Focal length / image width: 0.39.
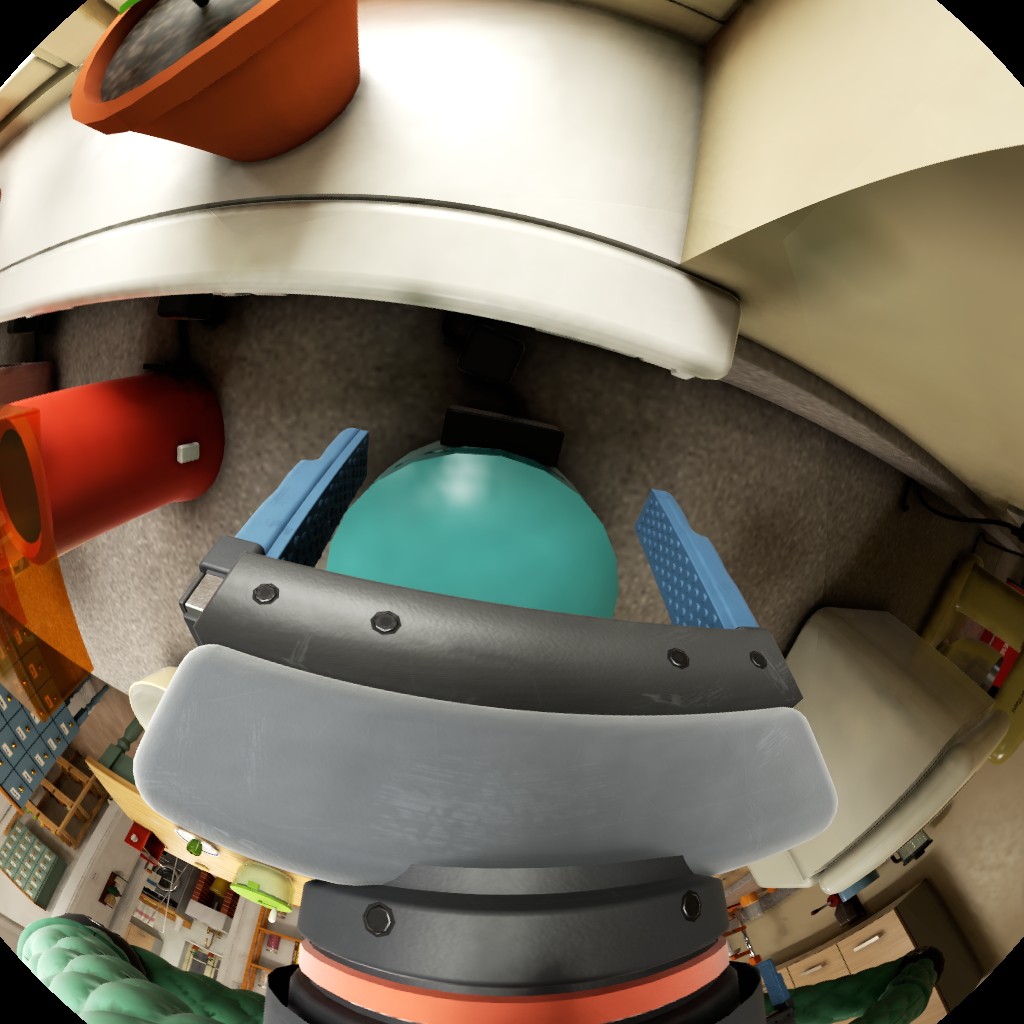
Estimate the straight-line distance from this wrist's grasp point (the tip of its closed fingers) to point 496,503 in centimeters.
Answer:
8.3

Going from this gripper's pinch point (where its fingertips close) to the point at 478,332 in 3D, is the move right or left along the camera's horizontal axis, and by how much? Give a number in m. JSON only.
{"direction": "left", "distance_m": 0.022}

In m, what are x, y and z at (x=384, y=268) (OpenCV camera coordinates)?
(-0.051, -0.097, 0.134)

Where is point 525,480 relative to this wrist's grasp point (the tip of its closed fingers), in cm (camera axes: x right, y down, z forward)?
(0.9, -0.7, 8.8)

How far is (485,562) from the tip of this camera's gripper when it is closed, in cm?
9.7

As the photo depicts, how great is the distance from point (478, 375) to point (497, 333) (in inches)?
1.27

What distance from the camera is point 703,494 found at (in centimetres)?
34.8

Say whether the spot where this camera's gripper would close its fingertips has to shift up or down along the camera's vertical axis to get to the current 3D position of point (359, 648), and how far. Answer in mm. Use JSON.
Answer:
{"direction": "down", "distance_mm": 31}

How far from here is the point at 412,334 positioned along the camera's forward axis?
0.29 metres

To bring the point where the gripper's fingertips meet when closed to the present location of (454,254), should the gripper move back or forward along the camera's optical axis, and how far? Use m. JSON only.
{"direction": "back", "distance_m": 0.018}

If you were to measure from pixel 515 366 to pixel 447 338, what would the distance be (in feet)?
0.17

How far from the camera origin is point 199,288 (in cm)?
12.9

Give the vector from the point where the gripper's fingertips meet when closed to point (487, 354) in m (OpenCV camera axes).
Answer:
(-0.016, -0.095, 0.106)

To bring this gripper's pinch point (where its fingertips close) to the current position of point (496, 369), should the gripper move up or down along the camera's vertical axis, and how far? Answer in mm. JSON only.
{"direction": "up", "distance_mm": 85}

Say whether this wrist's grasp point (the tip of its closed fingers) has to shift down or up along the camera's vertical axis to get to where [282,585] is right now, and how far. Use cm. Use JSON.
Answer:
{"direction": "down", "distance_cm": 2.4}

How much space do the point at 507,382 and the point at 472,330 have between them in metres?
0.04

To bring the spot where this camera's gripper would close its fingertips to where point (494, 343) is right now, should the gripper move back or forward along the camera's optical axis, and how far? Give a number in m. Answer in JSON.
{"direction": "forward", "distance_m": 0.103}

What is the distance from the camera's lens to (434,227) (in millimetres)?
130

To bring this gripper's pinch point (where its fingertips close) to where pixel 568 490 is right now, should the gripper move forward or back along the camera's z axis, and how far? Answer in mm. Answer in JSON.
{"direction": "forward", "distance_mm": 96}

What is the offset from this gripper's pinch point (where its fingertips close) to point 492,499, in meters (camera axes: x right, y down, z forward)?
(-0.011, 0.005, 0.082)
